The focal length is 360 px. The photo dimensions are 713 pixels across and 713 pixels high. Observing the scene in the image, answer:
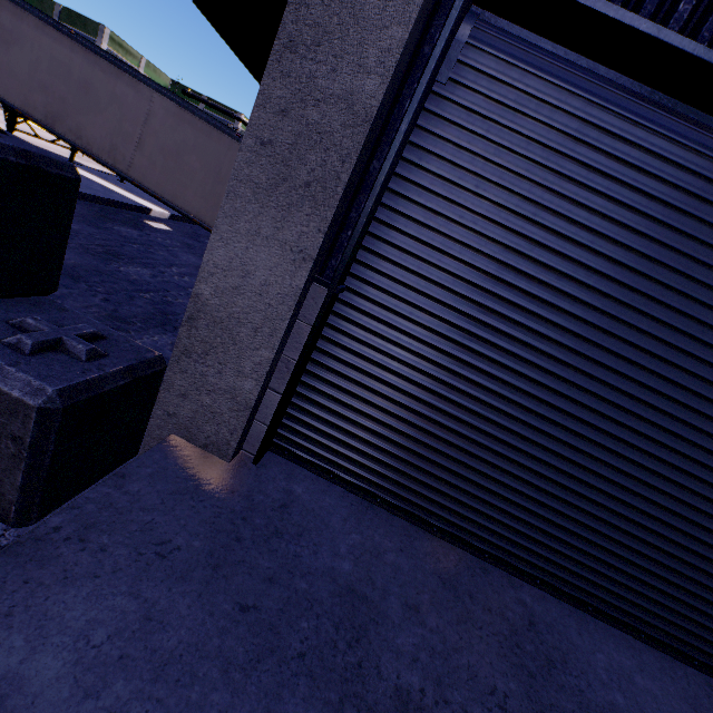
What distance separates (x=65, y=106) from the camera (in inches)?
416

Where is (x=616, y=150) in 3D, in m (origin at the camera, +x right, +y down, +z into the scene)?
(1.62, -1.28, 2.22)

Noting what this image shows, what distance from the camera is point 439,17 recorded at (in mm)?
2039

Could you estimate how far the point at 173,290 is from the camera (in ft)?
28.9

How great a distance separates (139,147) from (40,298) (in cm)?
1054

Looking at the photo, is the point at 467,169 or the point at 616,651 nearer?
the point at 467,169

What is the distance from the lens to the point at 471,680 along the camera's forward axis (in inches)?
79.4

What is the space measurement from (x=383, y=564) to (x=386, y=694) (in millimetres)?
771

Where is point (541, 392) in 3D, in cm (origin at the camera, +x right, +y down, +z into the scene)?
(137, 27, 262)

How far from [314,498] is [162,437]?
127 cm

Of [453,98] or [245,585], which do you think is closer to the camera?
[245,585]

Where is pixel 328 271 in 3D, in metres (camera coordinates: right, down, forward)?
(-0.20, -0.59, 2.46)

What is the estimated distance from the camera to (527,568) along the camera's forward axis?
117 inches

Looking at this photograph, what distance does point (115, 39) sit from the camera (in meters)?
58.2

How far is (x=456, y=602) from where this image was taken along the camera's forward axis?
2.47 m

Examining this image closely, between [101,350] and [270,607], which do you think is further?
[101,350]

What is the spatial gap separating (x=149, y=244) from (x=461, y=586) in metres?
12.2

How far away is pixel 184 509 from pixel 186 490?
0.51ft

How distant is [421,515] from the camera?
300 cm

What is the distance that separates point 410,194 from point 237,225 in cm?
117

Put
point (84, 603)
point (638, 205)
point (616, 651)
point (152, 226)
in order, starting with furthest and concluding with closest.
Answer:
point (152, 226) > point (616, 651) > point (638, 205) > point (84, 603)

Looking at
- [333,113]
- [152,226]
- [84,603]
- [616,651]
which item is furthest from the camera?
[152,226]

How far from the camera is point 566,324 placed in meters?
2.49
